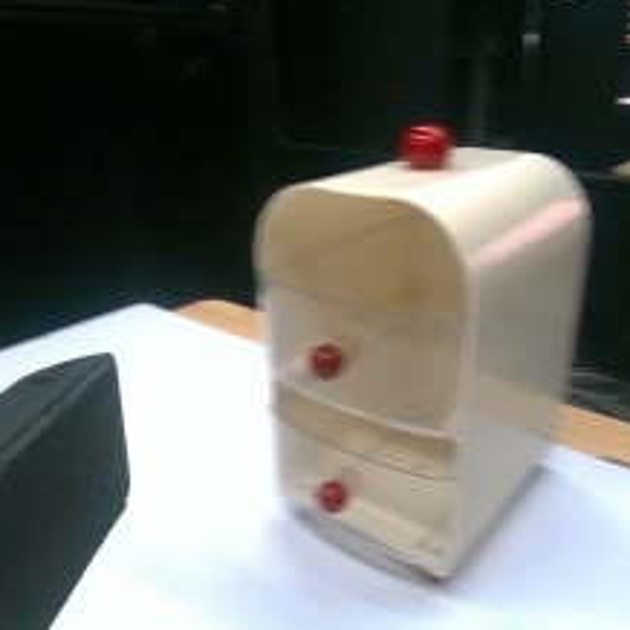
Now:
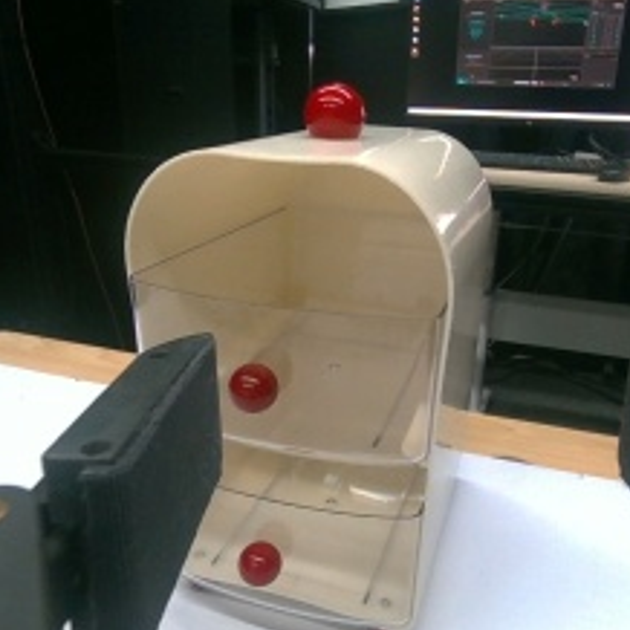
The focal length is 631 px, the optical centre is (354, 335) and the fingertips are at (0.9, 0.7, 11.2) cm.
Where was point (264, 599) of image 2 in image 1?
[341, 528]
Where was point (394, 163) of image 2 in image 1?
[445, 197]
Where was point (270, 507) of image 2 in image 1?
[345, 455]
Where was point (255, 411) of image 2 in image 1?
[327, 380]
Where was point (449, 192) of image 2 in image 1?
[500, 220]
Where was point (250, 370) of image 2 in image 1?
[326, 348]
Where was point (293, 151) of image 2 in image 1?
[375, 184]
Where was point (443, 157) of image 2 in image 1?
[507, 187]
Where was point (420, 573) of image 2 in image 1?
[459, 530]
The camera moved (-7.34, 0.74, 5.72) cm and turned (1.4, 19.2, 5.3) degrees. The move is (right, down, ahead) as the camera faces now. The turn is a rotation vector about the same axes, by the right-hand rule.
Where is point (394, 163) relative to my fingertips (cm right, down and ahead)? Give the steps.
Same point in image 1: (445, 197)
Lens distortion: small
Without the rotation = (445, 197) rotated by (-1.4, -19.2, -5.3) degrees = (219, 214)
Disparity in x = 219 - 394 = -175 px
Pixels from centre = 219 - 354 = -135 px
Depth = (focal length * move right - pixels from centre * move ahead) / disparity = (631 * (-7.34) - (-135) * 5.72) / (-175) = (-4631.54 - (-772.2)) / (-175) = -3859.34 / (-175) = 22.1 cm
Right of the camera = (x - centre x) * depth / focal length = (394 - 354) * 22.1 / 631 = 1.4 cm
Down from the camera = (y - centre y) * depth / focal length = (163 - 335) * 22.1 / 631 = -6.0 cm
From the fingertips = (right, down, depth) - fingertips = (1.4, -6.0, 22.1) - (0.9, 0.7, 11.2) = (0.5, -6.7, 10.9) cm
Would the fingertips close on that exact spot? no
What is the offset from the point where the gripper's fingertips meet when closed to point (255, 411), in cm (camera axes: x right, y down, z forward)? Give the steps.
Same point in image 1: (327, 380)
Lens distortion: small
Without the rotation = (327, 380) rotated by (-1.4, -19.2, -5.3) degrees = (109, 412)
Disparity in x = 109 - 255 = -146 px
Pixels from centre = 109 - 354 = -245 px
Depth = (focal length * move right - pixels from centre * move ahead) / disparity = (631 * (-7.34) - (-245) * 5.72) / (-146) = (-4631.54 - (-1401.4)) / (-146) = -3230.14 / (-146) = 22.1 cm
Right of the camera = (x - centre x) * depth / focal length = (255 - 354) * 22.1 / 631 = -3.5 cm
Down from the camera = (y - centre y) * depth / focal length = (411 - 335) * 22.1 / 631 = 2.7 cm
From the fingertips = (right, down, depth) - fingertips = (-3.5, 2.7, 22.1) - (0.9, 0.7, 11.2) = (-4.4, 2.0, 10.9) cm
Would the fingertips close on that exact spot? no
